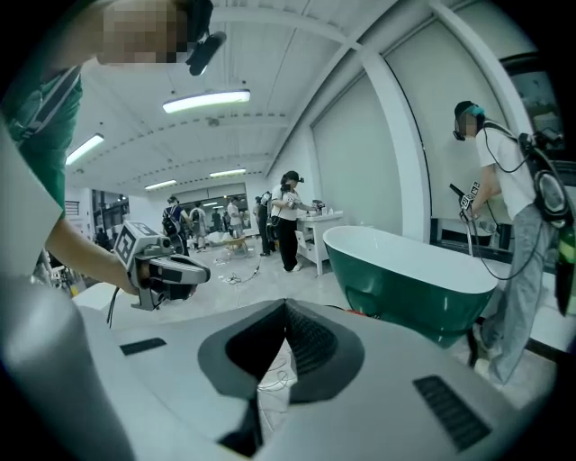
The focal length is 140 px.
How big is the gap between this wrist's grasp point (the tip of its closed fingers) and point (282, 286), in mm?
1624

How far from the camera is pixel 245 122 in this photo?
6.866ft

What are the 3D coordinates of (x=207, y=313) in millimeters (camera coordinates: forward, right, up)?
(1179, -843, -834)

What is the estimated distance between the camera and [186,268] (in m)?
0.184

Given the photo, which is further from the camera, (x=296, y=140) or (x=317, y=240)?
(x=296, y=140)

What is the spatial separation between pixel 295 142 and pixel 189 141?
2.449m

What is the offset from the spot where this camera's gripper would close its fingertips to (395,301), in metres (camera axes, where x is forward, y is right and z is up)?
(0.470, 0.585, -0.310)

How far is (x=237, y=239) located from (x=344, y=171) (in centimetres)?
255.3

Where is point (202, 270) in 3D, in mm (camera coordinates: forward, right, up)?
(195, -139, -59)

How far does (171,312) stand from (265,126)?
11.035ft

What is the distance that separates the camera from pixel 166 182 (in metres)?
3.381

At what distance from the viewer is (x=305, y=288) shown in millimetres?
1513

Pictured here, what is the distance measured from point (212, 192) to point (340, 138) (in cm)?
408.5

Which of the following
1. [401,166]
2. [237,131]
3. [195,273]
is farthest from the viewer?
[237,131]

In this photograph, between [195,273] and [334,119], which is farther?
[334,119]

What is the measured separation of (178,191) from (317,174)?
444.9cm

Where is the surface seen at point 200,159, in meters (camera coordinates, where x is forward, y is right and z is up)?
(3.416, -2.671, 2.251)

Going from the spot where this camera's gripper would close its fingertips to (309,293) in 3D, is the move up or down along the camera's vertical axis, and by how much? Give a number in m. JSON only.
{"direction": "down", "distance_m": 0.596}

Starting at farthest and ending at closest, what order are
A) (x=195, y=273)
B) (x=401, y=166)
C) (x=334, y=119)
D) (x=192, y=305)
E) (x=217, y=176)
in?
(x=217, y=176), (x=334, y=119), (x=192, y=305), (x=401, y=166), (x=195, y=273)

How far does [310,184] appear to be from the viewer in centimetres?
245.2

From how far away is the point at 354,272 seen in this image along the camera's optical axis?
0.797m

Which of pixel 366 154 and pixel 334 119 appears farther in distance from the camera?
pixel 334 119

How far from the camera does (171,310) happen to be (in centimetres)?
119.4

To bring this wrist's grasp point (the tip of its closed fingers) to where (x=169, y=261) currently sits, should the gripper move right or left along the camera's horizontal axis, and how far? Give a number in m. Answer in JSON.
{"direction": "left", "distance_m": 0.196}

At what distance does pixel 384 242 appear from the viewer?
108.1cm

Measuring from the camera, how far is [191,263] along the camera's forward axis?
231 millimetres

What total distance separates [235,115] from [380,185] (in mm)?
2711
